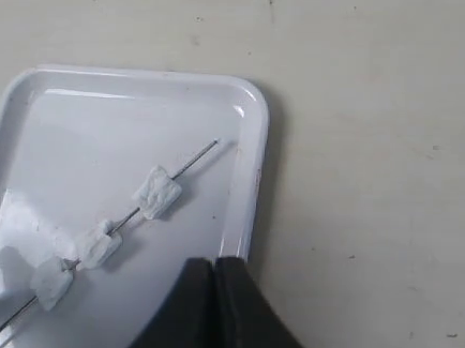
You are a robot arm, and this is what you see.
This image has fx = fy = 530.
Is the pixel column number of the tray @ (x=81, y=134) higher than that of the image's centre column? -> no
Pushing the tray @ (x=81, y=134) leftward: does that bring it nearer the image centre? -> no
